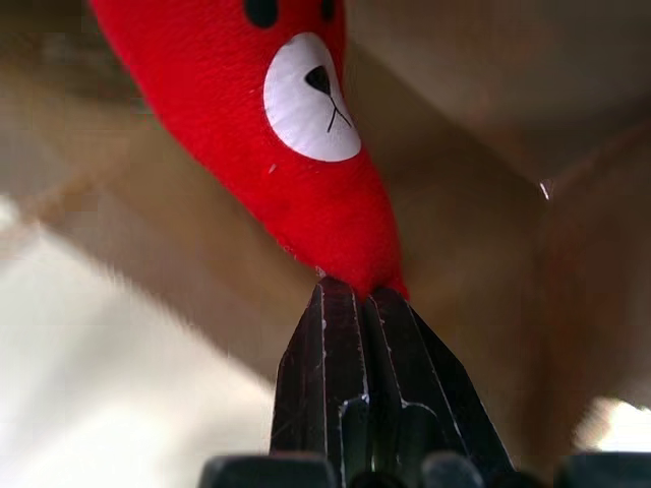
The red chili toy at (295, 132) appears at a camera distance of 7.9 cm.
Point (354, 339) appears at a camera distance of 6.9 cm.
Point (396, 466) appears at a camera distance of 6.1 cm.
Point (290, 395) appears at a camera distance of 6.2 cm.
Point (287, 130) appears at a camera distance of 7.8 cm.
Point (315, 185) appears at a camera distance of 8.4 cm.
